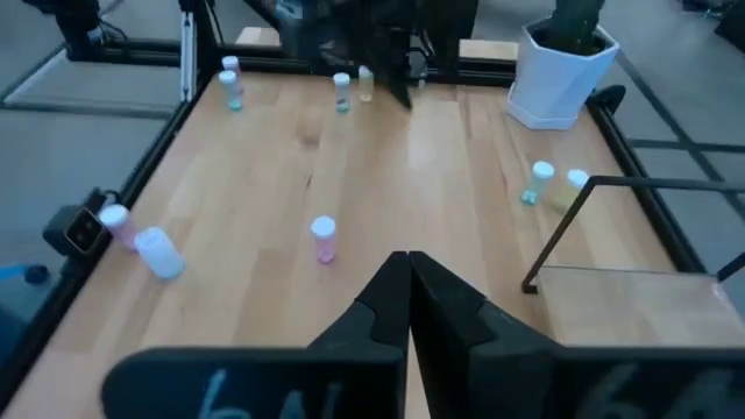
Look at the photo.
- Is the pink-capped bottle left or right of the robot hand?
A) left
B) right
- A
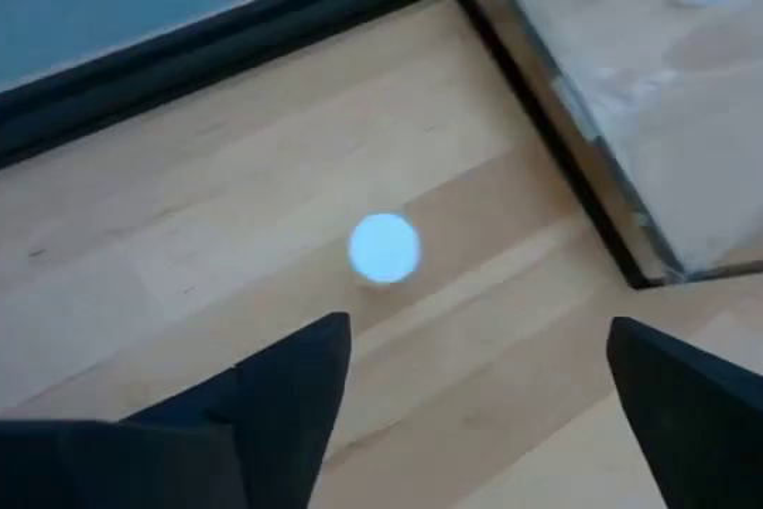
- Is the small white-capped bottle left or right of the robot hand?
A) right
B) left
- B
